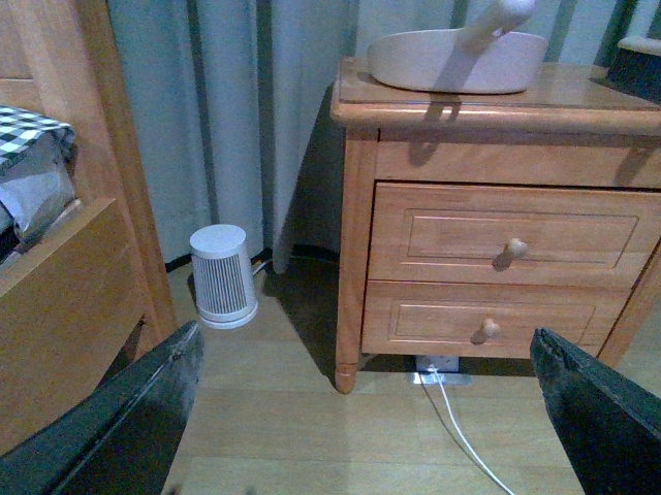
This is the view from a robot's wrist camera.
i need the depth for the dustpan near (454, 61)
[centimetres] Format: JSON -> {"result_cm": 45.5}
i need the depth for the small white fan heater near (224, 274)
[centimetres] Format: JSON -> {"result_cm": 80.8}
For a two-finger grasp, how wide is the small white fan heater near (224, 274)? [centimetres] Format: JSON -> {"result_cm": 11.7}
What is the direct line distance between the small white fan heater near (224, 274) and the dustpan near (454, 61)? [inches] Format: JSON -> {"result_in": 21.9}
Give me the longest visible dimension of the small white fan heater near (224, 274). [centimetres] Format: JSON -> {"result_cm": 21.8}
